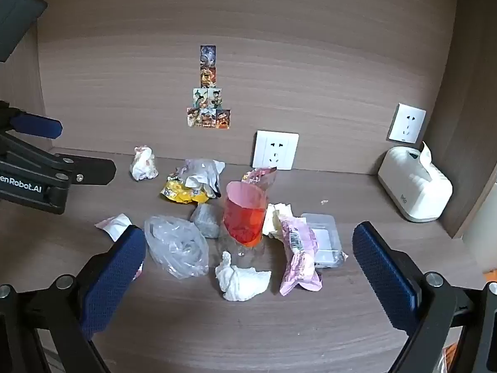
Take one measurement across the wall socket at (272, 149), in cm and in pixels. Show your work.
True size ≈ 8.3 cm
Edge pixels: (254, 148), (295, 152)
Size in pixels = sqrt((295 - 254)^2 + (152 - 148)^2) = 41 px
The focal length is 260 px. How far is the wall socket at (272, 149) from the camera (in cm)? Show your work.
Distance from the camera = focal length * true size / size in pixels = 260 * 8.3 / 41 = 52.6 cm
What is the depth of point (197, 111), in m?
0.48
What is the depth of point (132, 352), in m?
0.19
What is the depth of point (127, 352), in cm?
19.1
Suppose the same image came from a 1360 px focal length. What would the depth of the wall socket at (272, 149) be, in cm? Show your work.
Distance from the camera = focal length * true size / size in pixels = 1360 * 8.3 / 41 = 275.3 cm
